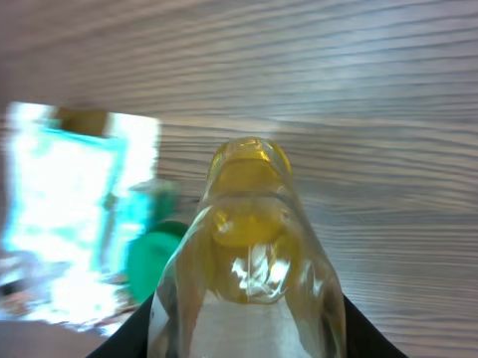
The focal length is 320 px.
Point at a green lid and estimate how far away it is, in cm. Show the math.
Location: (153, 247)
Opposite edges: (130, 290), (167, 220)
Span in pixels = √((167 − 130)² + (290 − 220)²) = 79 px
True span ≈ 5.7 cm
Depth = focal length × true span / span in pixels = 320 × 5.7 / 79 = 23.1 cm
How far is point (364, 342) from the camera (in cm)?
6.0
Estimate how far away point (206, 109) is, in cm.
28.2
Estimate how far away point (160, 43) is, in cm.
27.9
